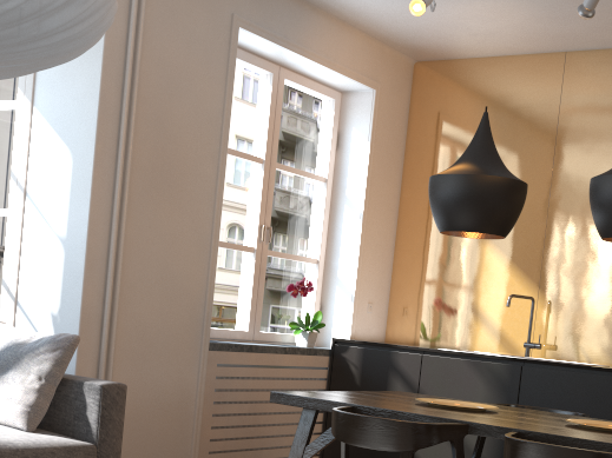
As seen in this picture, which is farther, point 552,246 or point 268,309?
point 268,309

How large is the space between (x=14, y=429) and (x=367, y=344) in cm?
279

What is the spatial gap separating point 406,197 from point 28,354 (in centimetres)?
355

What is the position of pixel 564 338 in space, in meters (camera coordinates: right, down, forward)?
(1.59, 0.68, 6.44)

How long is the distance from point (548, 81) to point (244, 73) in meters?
46.9

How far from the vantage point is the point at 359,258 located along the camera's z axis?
6.79m

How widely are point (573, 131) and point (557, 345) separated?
1320 mm

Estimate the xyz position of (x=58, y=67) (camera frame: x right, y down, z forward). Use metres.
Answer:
(-1.18, -0.76, 5.08)

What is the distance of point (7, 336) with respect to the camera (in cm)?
441

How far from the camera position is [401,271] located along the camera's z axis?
23.4ft

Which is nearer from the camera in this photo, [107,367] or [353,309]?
[107,367]

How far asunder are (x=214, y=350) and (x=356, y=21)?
223 centimetres

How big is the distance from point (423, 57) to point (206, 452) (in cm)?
311

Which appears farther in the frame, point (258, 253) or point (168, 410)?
point (258, 253)

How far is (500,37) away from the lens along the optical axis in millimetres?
6528

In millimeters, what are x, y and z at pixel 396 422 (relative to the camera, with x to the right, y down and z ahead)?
(318, 672, 3596)

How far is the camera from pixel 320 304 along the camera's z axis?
22.6 feet

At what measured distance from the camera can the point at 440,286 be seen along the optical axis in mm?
6964

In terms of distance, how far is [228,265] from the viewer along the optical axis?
5130 centimetres

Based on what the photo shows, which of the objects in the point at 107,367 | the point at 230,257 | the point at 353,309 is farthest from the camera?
the point at 230,257

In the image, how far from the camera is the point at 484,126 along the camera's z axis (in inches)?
177

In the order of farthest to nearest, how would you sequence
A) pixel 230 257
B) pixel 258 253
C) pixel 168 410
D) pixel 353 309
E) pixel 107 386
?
pixel 230 257 > pixel 353 309 > pixel 258 253 > pixel 168 410 > pixel 107 386

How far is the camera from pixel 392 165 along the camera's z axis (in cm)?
712
